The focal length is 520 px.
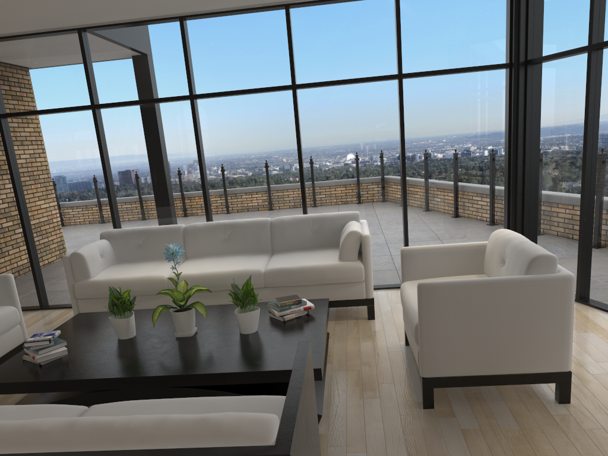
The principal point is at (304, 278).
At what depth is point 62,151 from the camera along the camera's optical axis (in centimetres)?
529

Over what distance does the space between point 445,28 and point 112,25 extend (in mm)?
3062

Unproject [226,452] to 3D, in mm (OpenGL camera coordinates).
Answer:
(-211, -474, -1428)

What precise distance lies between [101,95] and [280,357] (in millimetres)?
3585

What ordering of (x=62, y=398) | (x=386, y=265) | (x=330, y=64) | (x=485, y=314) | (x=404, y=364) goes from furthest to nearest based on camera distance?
(x=386, y=265)
(x=330, y=64)
(x=404, y=364)
(x=62, y=398)
(x=485, y=314)

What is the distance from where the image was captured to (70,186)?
5.38 m

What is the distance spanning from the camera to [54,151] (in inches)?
209

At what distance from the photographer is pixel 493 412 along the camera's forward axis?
9.54ft

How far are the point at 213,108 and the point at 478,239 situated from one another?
289 centimetres

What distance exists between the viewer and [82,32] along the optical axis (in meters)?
4.95

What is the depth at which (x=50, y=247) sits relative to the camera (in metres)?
5.57

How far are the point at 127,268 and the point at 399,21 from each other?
10.9 ft

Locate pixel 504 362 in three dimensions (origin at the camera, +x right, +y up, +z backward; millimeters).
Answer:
(1107, -464, -2887)

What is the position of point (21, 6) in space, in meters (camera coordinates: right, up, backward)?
(-2.20, 2.12, -4.08)

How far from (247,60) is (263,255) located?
1.85 metres

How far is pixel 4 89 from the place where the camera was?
5.18m

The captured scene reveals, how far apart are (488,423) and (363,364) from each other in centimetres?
104

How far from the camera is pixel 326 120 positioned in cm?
501

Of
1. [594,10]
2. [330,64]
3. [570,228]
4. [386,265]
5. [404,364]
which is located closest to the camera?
[404,364]

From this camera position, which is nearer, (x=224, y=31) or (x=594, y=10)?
(x=594, y=10)

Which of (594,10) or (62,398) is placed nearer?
(62,398)

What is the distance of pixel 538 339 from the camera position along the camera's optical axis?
284cm

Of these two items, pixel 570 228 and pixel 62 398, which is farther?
pixel 570 228
